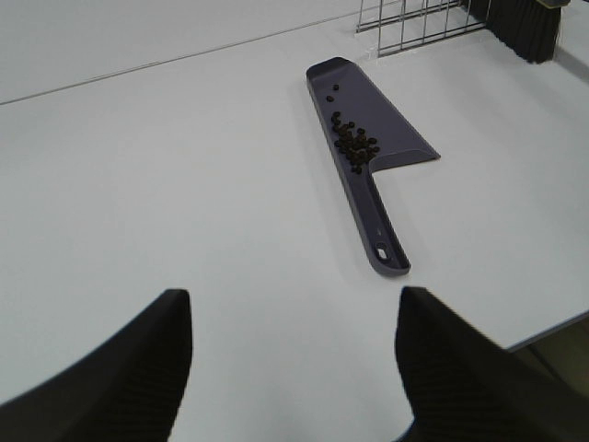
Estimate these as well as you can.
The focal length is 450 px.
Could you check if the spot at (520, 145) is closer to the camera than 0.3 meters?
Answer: Nope
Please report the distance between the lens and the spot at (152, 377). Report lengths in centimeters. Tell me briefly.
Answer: The distance between the lens and the spot at (152, 377) is 9.1 centimeters.
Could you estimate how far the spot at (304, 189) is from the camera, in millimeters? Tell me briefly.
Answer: The estimated depth of the spot at (304, 189) from the camera is 504 millimeters.
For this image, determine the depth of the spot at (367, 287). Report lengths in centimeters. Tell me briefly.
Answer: The spot at (367, 287) lies at roughly 41.4 centimeters from the camera.
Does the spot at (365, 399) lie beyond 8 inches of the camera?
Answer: Yep
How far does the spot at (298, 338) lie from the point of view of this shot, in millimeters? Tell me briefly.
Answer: The depth of the spot at (298, 338) is 387 millimeters.
